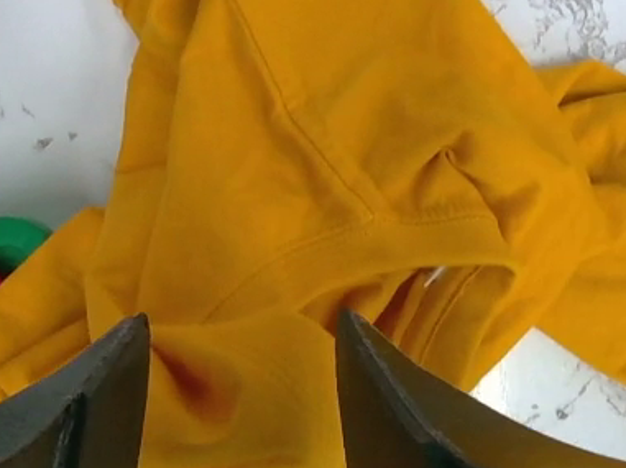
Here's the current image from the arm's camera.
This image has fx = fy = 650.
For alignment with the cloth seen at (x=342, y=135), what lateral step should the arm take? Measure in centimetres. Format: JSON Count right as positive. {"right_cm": 3.7}
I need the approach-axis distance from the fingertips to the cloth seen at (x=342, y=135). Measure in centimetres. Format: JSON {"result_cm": 10.3}
